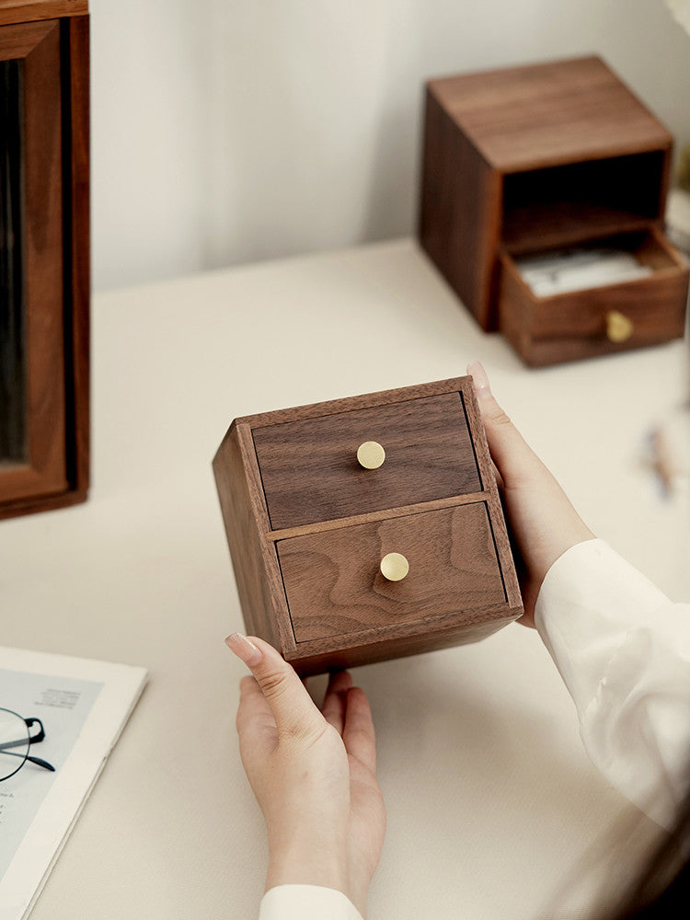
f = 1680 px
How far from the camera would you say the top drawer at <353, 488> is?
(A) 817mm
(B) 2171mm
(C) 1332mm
A
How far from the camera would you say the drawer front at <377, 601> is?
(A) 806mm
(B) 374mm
A
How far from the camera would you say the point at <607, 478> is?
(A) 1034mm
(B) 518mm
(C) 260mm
A
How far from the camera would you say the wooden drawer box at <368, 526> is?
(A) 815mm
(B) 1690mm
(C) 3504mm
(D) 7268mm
A
